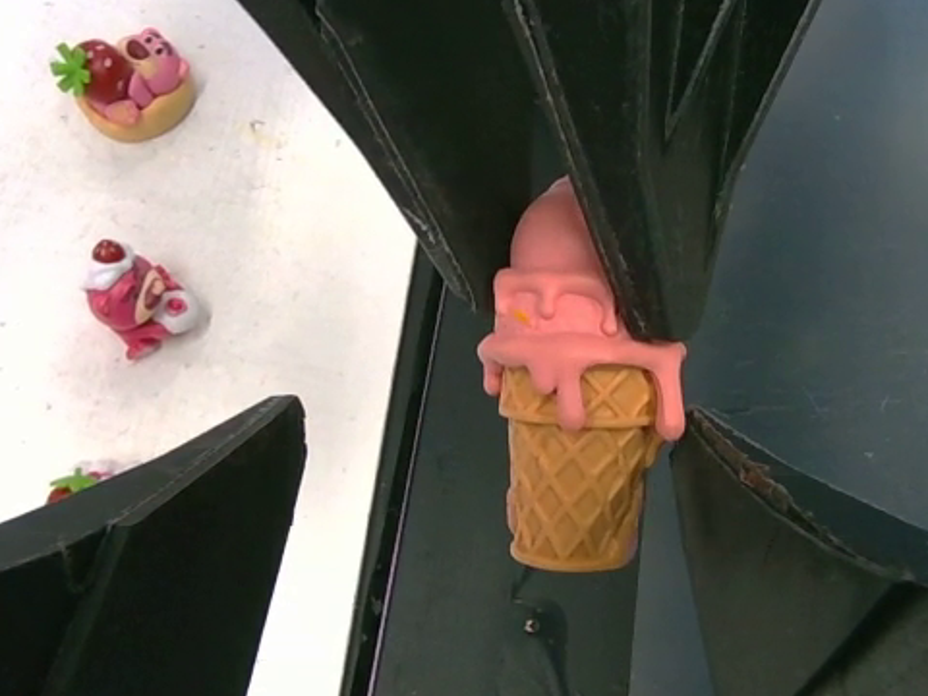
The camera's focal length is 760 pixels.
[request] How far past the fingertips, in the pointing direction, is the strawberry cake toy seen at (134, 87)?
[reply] roughly 10.7 inches
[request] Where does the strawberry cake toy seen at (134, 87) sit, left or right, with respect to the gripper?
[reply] left
